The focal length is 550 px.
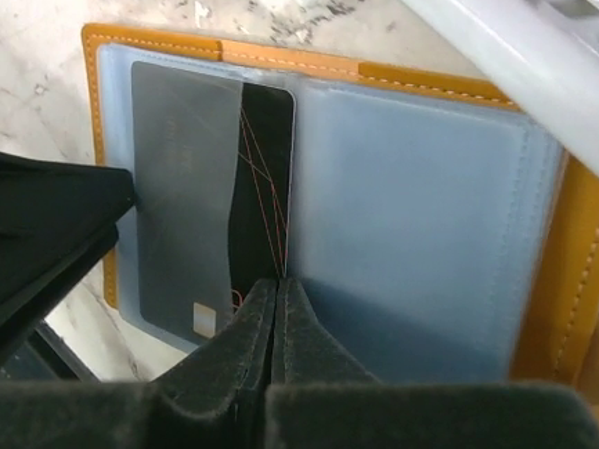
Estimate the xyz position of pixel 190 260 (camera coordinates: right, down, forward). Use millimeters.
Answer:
(-34, 11, 168)

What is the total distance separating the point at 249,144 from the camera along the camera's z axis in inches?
5.60

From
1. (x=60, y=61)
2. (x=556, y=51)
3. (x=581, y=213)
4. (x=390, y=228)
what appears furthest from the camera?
(x=60, y=61)

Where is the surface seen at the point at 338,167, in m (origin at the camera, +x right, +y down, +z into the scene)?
(0.009, -0.013, 0.129)

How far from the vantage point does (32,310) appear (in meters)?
0.16

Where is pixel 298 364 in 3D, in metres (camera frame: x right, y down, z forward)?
(0.000, 0.022, 0.086)

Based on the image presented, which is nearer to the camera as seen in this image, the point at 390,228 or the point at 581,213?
the point at 581,213

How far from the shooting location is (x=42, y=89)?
0.677 feet

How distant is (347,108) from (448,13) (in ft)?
0.18

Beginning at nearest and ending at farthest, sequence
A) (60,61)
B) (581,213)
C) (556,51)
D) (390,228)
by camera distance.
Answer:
(556,51) < (581,213) < (390,228) < (60,61)

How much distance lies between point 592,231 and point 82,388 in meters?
0.10

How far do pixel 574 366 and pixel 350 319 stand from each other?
2.06 inches

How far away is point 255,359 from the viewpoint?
0.09 m

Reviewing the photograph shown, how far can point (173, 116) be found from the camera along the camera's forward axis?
15.6 cm

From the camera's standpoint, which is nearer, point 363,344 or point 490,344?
point 490,344

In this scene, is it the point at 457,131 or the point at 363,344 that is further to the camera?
the point at 363,344

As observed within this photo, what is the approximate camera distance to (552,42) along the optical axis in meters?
0.06

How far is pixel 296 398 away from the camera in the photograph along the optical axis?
3.3 cm

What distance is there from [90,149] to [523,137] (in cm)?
15.3

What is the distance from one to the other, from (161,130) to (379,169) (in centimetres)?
7.2

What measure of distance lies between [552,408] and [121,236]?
0.17 meters

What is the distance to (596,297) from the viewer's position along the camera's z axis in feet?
0.34

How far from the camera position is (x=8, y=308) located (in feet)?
0.43
